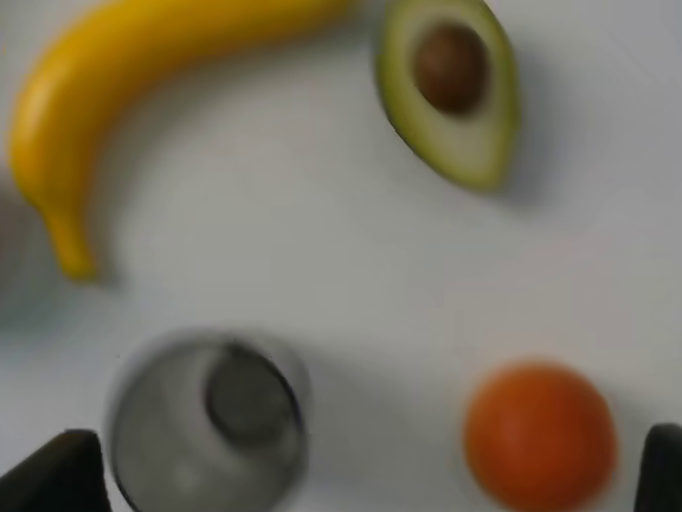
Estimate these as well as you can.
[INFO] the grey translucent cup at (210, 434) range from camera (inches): 11.8
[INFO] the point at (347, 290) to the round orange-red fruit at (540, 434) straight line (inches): 4.6
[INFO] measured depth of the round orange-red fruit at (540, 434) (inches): 12.3
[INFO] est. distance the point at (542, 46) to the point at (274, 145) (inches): 5.9
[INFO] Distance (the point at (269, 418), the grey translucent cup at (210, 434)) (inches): 1.0
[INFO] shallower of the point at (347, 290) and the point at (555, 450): point at (555, 450)
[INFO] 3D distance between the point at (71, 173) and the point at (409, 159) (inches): 6.5
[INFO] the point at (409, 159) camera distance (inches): 14.7
